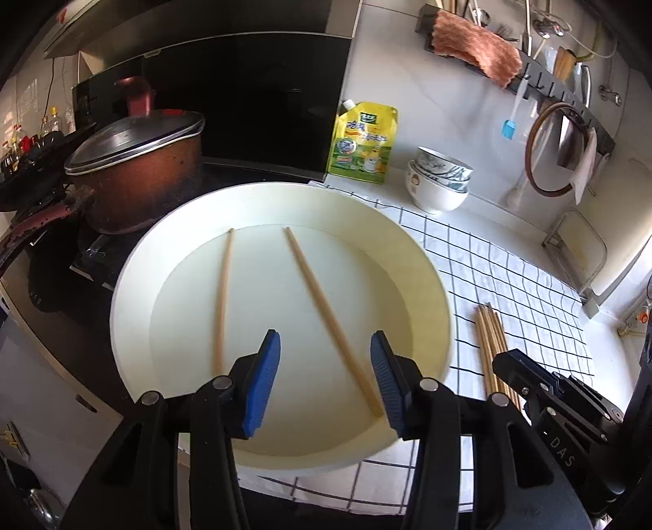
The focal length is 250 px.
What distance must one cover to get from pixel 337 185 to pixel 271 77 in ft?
0.844

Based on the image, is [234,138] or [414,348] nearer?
[414,348]

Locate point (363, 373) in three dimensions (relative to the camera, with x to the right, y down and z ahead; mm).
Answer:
(32, 86, 203)

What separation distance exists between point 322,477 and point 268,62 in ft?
1.910

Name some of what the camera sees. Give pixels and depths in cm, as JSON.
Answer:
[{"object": "large cream basin", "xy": [424, 285], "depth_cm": 23.7}, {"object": "lidded brown pot", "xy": [138, 171], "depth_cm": 17.7}, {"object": "yellow seasoning pouch", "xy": [364, 142], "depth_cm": 47.1}]

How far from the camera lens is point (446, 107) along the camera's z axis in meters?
0.395

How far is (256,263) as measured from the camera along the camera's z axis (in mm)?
266

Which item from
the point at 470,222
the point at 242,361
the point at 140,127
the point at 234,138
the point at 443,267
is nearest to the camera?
the point at 242,361

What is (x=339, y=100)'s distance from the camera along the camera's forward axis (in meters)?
0.370

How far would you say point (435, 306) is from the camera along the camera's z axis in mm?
213

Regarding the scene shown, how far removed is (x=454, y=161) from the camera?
0.441 m

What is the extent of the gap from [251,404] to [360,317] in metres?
0.183

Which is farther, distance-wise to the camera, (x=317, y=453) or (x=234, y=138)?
(x=234, y=138)

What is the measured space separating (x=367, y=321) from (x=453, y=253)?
24.3cm

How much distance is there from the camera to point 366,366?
208mm

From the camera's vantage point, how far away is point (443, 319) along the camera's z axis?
195mm

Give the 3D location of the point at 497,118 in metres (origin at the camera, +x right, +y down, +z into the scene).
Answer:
(0.379, -0.344, 0.372)

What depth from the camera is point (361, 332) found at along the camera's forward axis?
9.12 inches
